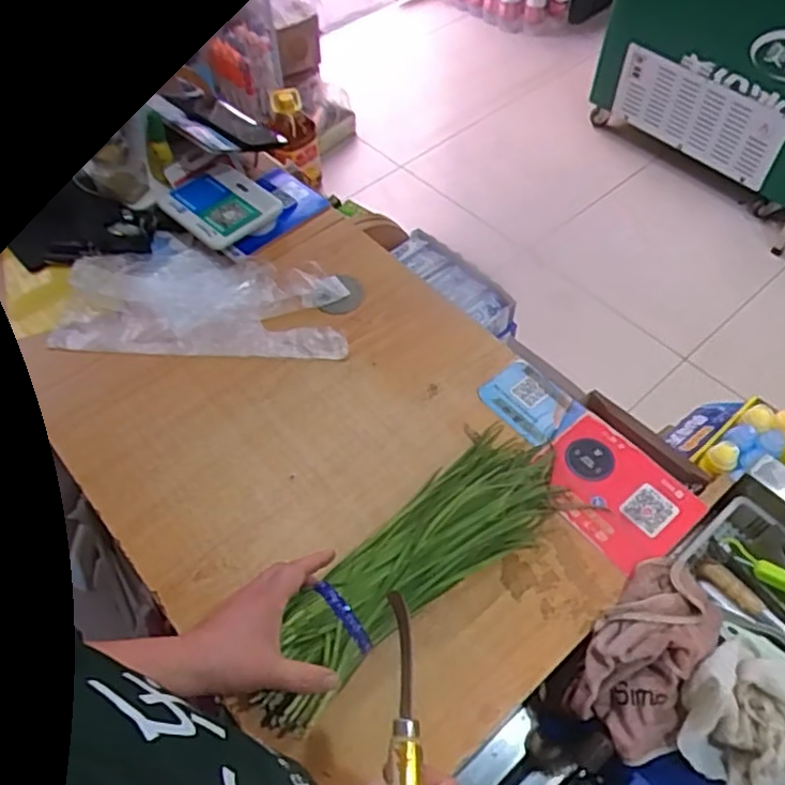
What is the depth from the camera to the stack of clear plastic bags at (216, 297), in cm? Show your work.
Edges: (69, 282), (349, 294)
Real size across the line of sight ~ 35.8 cm
Size in pixels = sqrt((349 - 69)**2 + (294 - 282)**2) = 280 px
Focal length ~ 680 px
Depth = focal length * real size / size in pixels = 680 * 35.8 / 280 = 86.9 cm
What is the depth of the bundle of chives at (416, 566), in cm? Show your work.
Edges: (262, 708), (550, 449)
Real size across the line of sight ~ 36.1 cm
Size in pixels = sqrt((550 - 262)**2 + (708 - 449)**2) = 387 px
Depth = focal length * real size / size in pixels = 680 * 36.1 / 387 = 63.4 cm
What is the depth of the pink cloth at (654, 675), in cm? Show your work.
Edges: (686, 565), (613, 745)
Real size across the line of sight ~ 17.7 cm
Size in pixels = sqrt((686 - 613)**2 + (745 - 565)**2) = 194 px
Depth = focal length * real size / size in pixels = 680 * 17.7 / 194 = 62.0 cm
